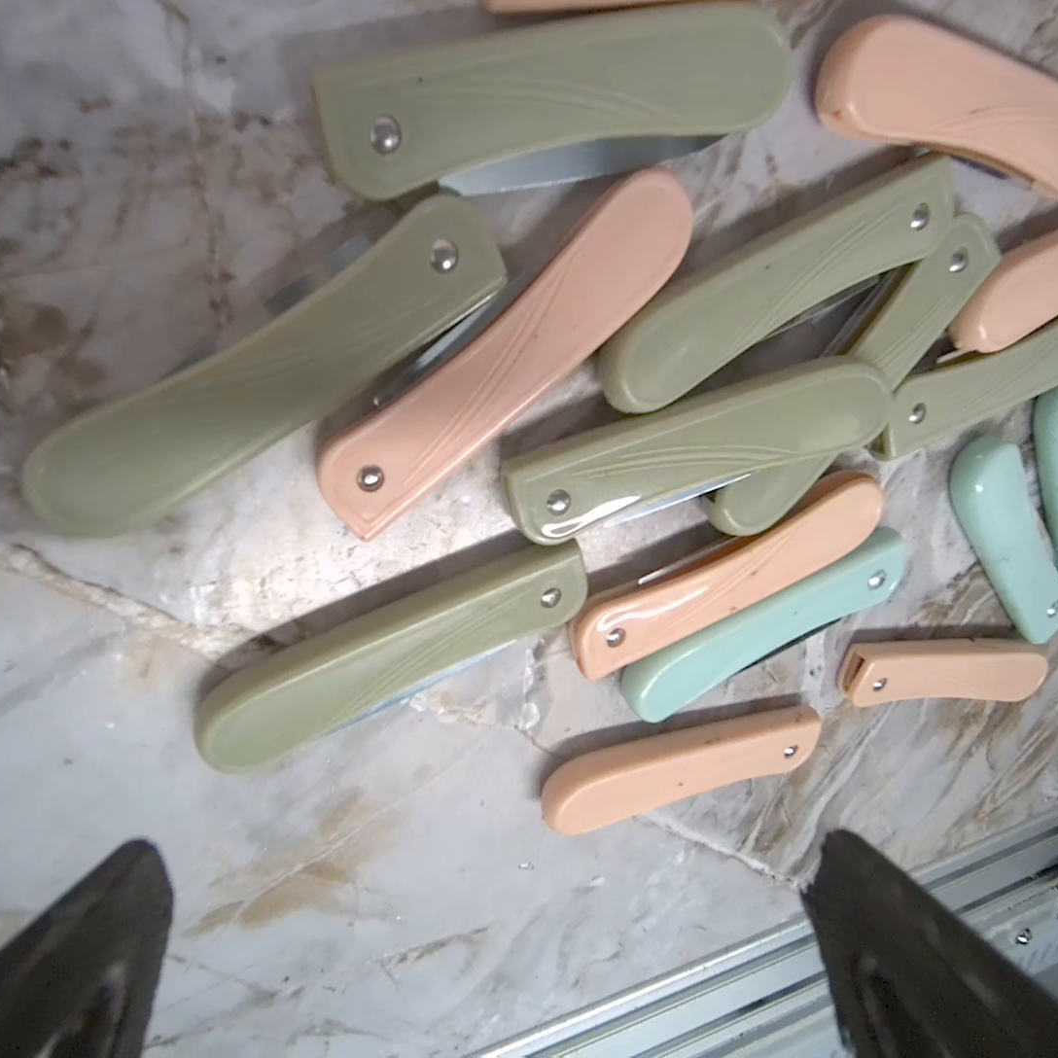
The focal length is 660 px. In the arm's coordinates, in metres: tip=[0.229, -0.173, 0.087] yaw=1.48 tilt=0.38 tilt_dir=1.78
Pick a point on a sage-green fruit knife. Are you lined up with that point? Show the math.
Sage-green fruit knife: pixel (369, 662)
Spot straight below the gripper: (392, 631)
Error right in the picture ≈ -0.005 m
Error up in the picture ≈ -0.007 m
Picture right, in the arm's axes = (cos(yaw), sin(yaw)) = (cos(1.48), sin(1.48)) = (0.091, 0.996)
Picture up, in the arm's axes = (-sin(yaw), cos(yaw)) = (-0.996, 0.091)
Move = error right × picture right + error up × picture up = -0.005 × (0.091, 0.996) + (-0.007) × (-0.996, 0.091) = (0.007, -0.006) m
New position = tip + move = (0.229, -0.173) + (0.007, -0.006) = (0.236, -0.179) m
Length of the move = √(0.007² + (-0.006)²) = 0.009 m
Lined up (within 0.02 m)? 0.009 < 0.02, so yes
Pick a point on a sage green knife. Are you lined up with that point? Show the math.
Sage green knife: pixel (641, 464)
Spot straight below the gripper: (392, 631)
Error right in the picture ≈ 0.060 m
Error up in the picture ≈ 0.033 m
Picture right, in the arm's axes = (cos(yaw), sin(yaw)) = (cos(1.48), sin(1.48)) = (0.091, 0.996)
Picture up, in the arm's axes = (-sin(yaw), cos(yaw)) = (-0.996, 0.091)
Move = error right × picture right + error up × picture up = 0.060 × (0.091, 0.996) + 0.033 × (-0.996, 0.091) = (-0.027, 0.063) m
New position = tip + move = (0.229, -0.173) + (-0.027, 0.063) = (0.202, -0.110) m
Length of the move = √((-0.027)² + 0.063²) = 0.069 m
Lined up (within 0.02 m)? 0.069 ≥ 0.02, so no
